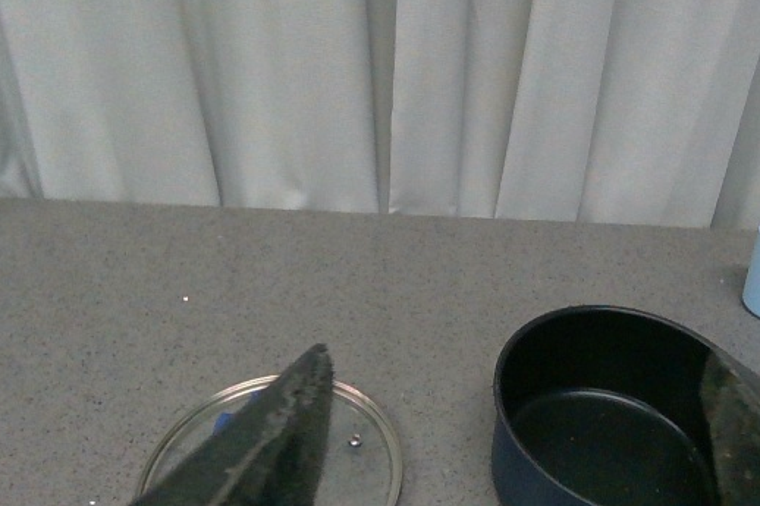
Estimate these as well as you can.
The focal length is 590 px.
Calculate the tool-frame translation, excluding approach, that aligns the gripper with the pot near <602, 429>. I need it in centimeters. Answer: It's 9.9 cm right and 26.0 cm down in the gripper's frame.
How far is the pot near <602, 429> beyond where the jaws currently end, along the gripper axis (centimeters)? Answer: 23.4 cm.
